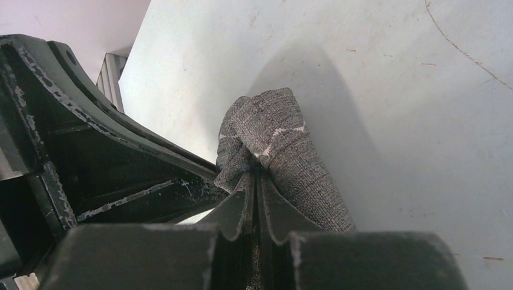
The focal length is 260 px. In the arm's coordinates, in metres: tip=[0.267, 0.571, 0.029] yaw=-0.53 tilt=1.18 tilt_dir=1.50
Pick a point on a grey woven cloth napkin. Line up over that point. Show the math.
Grey woven cloth napkin: pixel (264, 131)
Spot straight below the gripper: (255, 174)
Gap right in the picture ≈ 0.021 m
Gap up in the picture ≈ 0.022 m
Picture right, in the arm's axes = (cos(yaw), sin(yaw)) = (cos(-0.53), sin(-0.53)) = (0.863, -0.506)
Picture up, in the arm's axes = (-sin(yaw), cos(yaw)) = (0.506, 0.863)
Move = gap right × picture right + gap up × picture up = 0.021 × (0.863, -0.506) + 0.022 × (0.506, 0.863) = (0.029, 0.008) m
New position = tip + move = (0.267, 0.571) + (0.029, 0.008) = (0.296, 0.579) m
Length of the move = √(0.029² + 0.008²) = 0.030 m
Already lined up (within 0.02 m)? 0.030 ≥ 0.02, so no
